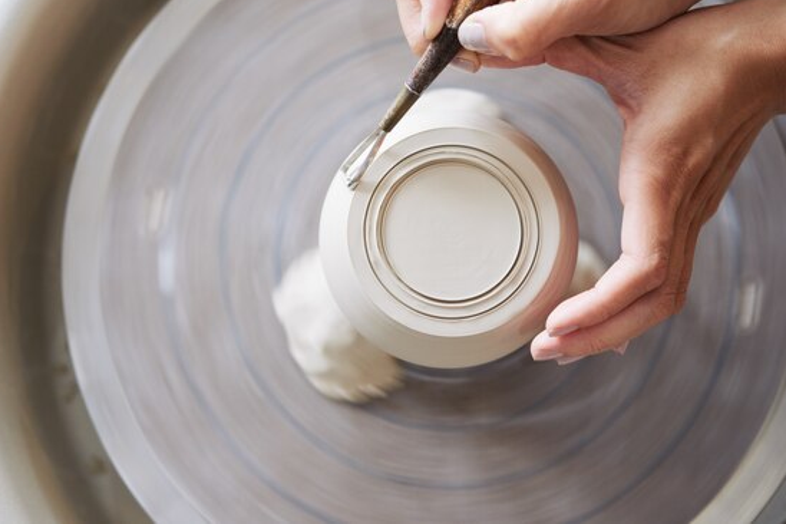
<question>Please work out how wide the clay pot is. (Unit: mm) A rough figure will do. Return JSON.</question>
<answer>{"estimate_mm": 110}</answer>
